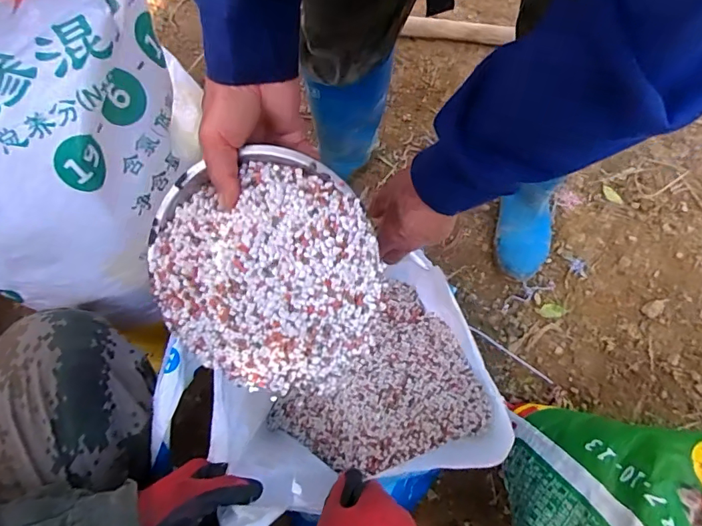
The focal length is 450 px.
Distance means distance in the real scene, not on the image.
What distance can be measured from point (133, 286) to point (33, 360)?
0.127 metres

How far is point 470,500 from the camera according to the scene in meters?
0.676

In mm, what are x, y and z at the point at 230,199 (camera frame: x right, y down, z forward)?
(-92, -49, 346)

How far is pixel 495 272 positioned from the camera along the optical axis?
0.822 m

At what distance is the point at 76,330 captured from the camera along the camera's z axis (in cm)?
46.0

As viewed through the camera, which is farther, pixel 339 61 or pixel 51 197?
pixel 339 61

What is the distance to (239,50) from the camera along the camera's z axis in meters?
0.302

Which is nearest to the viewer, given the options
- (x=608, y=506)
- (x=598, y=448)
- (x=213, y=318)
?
(x=213, y=318)

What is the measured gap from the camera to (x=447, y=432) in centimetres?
55.0

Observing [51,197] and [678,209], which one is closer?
[51,197]

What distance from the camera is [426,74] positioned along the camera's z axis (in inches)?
39.16

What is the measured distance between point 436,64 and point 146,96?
2.401 ft

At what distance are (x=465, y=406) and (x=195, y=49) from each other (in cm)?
95.9

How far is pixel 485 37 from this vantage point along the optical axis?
100.5 cm

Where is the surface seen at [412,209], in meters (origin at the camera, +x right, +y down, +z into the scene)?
(0.056, -0.049, 0.411)

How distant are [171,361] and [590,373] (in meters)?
0.651

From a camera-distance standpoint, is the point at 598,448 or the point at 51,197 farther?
the point at 598,448

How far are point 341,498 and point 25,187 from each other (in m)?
0.380

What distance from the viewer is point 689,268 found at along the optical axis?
813 millimetres

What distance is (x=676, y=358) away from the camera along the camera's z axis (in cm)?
74.7

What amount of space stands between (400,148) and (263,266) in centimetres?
65.8

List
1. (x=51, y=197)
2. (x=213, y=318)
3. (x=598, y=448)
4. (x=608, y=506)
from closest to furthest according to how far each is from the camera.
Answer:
(x=213, y=318) < (x=51, y=197) < (x=608, y=506) < (x=598, y=448)

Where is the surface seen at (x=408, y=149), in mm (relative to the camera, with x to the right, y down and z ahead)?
(117, -232, 922)
